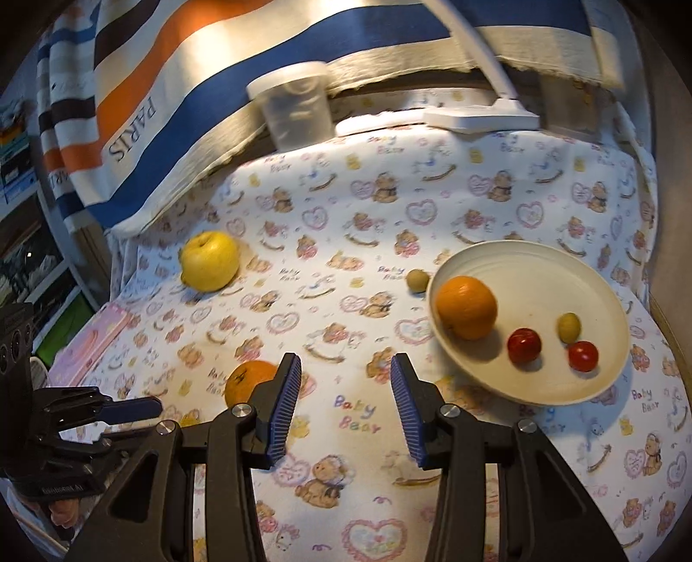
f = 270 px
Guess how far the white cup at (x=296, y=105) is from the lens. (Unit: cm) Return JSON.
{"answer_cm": 25.3}
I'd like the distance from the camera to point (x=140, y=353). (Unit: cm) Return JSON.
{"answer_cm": 27.0}
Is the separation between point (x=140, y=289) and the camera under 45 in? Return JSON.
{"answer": true}
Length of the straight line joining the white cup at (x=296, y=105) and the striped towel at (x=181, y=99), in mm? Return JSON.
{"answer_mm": 157}
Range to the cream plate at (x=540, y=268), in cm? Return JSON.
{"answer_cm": 22.6}
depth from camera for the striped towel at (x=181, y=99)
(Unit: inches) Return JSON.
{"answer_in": 8.7}
